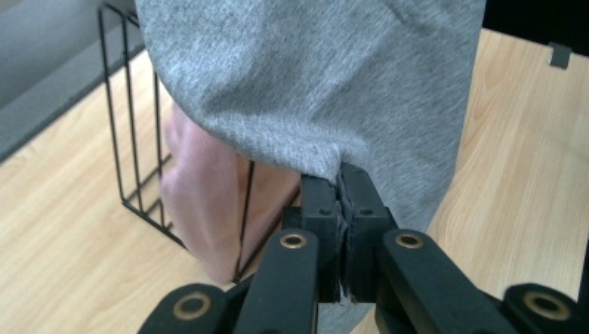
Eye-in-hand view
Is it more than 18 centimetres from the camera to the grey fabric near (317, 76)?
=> No.
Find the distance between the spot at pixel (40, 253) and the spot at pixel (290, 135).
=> Roughly 35.6 centimetres.
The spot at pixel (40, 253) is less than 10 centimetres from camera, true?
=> No.
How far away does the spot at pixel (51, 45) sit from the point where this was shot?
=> 146.0 centimetres, roughly.
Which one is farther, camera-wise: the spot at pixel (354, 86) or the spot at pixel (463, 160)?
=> The spot at pixel (463, 160) is the farther one.
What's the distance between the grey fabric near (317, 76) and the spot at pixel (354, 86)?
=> Close to 1.5 centimetres.
